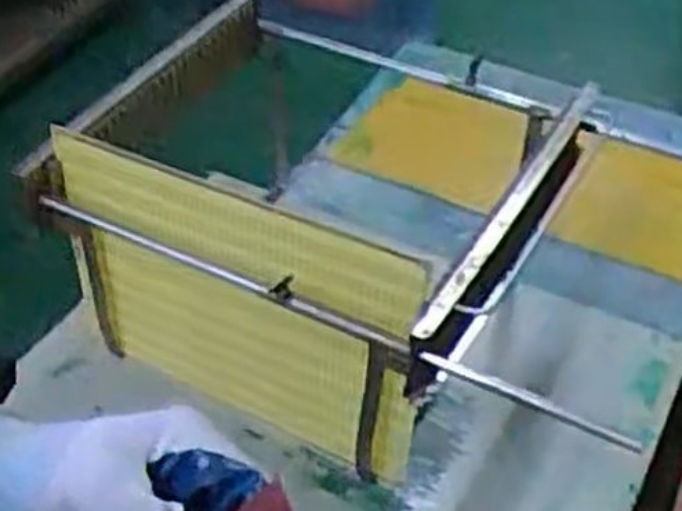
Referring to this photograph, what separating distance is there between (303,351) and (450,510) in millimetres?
230

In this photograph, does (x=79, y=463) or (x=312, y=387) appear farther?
(x=312, y=387)

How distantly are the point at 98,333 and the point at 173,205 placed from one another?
0.268 m

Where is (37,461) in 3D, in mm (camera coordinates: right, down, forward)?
(-123, 83, 412)

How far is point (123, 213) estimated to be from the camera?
1043 millimetres

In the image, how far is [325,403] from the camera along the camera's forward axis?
1.059m

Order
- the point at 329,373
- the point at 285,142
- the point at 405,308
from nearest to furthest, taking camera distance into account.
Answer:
the point at 405,308
the point at 329,373
the point at 285,142

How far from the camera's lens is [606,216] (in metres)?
1.635

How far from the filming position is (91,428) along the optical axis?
42.4 centimetres

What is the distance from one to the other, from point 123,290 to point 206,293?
0.128m

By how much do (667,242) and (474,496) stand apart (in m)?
0.726

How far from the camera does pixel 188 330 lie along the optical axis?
1123 mm

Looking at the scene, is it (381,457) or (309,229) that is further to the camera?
(381,457)

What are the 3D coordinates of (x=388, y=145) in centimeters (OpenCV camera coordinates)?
(7.8, -17.9, 171.0)

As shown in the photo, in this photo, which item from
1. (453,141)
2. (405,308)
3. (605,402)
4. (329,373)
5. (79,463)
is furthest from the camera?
(453,141)

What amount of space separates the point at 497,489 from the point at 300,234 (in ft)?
1.167

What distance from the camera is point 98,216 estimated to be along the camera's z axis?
1044 mm

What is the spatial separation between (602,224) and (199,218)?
0.857 metres

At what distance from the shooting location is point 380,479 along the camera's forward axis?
41.64 inches

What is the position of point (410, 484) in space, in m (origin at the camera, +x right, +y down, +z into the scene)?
(0.072, 0.237, 1.068)

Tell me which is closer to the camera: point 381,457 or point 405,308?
point 405,308

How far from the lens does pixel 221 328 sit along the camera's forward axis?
1.084 meters

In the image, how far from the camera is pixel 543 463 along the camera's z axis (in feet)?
3.513
